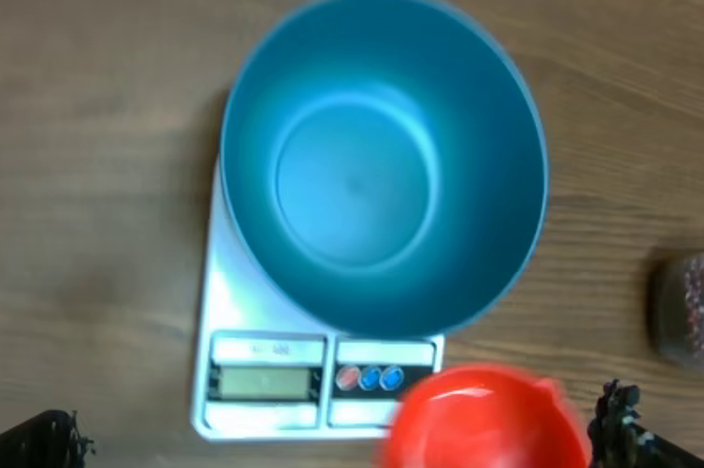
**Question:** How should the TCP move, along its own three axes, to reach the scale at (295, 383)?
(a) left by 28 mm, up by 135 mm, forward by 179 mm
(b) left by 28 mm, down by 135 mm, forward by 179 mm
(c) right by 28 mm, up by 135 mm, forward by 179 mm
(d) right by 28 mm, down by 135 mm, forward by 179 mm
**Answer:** b

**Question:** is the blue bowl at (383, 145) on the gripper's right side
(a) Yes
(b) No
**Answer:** a

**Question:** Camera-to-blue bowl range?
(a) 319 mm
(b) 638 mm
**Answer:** a

